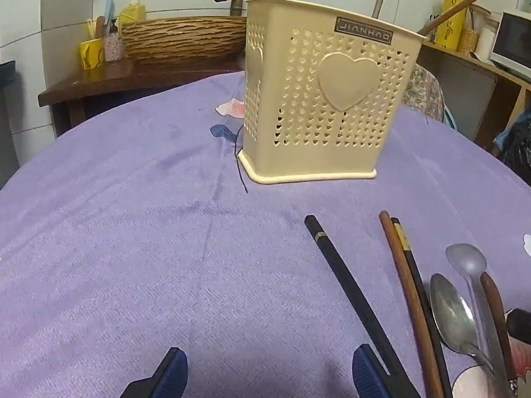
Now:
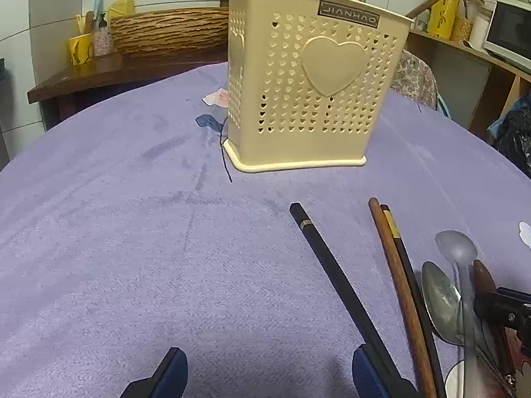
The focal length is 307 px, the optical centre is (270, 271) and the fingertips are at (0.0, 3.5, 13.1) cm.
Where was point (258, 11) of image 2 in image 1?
[277, 26]
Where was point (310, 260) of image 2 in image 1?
[324, 271]
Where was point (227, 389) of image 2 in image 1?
[247, 394]
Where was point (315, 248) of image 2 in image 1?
[329, 260]
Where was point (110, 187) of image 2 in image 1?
[128, 195]
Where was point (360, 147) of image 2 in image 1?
[371, 160]
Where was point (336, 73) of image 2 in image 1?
[350, 88]
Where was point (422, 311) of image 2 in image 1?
[430, 322]
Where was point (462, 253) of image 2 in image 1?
[474, 266]
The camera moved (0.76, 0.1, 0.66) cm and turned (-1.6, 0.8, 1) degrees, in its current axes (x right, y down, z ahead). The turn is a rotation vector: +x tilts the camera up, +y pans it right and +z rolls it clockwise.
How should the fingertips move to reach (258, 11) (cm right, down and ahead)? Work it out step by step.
Same point in image 1: (277, 26)
Lens distortion: too large to triangulate
Depth ≈ 14.3 cm
Right of the camera ≈ -0.8 cm
Down from the camera ≈ -16.6 cm
Offset = (right, down, depth) - fingertips = (-0.8, -16.6, 14.3) - (0.0, 3.5, 13.1) = (-0.8, -20.1, 1.2) cm
Is that point where the fingertips would close? no
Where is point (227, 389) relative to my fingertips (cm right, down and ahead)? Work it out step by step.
Same point in image 1: (247, 394)
Lens distortion: small
Without the rotation = (247, 394) rotated by (1.6, -0.8, -1) degrees = (245, 385)
Disparity in x = 245 - 227 = 18 px
Pixels from centre = 245 - 270 = -25 px
Depth = (focal length × move right - pixels from centre × move ahead) / disparity = (307 × 0.76 - (-25) × 0.66) / 18 = (233.32 - (-16.5)) / 18 = 249.82 / 18 = 13.9 cm
Right of the camera ≈ -2.1 cm
Down from the camera ≈ 5.7 cm
Offset = (right, down, depth) - fingertips = (-2.1, 5.7, 13.9) - (0.0, 3.5, 13.1) = (-2.1, 2.2, 0.8) cm
Is that point where the fingertips would close? no
